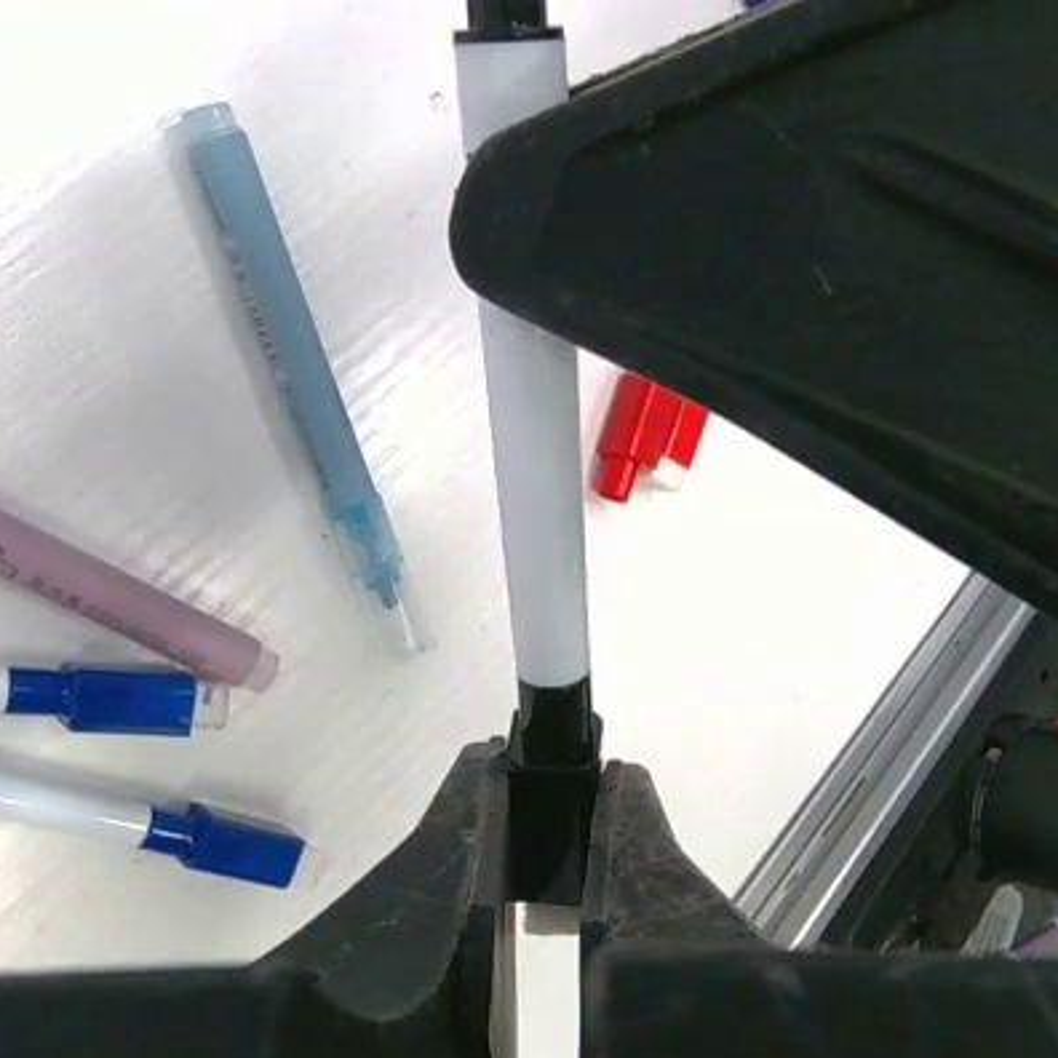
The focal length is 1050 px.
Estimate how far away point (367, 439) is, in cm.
23.6
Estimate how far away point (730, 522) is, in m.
0.32
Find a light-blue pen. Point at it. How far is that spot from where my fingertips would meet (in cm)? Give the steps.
Where the fingertips would meet: pixel (562, 770), depth ≈ 14.9 cm
Light-blue pen: pixel (217, 148), depth ≈ 20.2 cm
Ahead = object depth - fingertip depth = 20.2 - 14.9 = 5.3 cm
Right of the fingertips ≈ -6.9 cm
Down from the fingertips ≈ -11.5 cm
Straight-line distance = √(ahead² + right² + down²) = √(5.3² + (-6.9)² + (-11.5)²) = 14.4 cm
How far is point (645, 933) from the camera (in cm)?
8.2
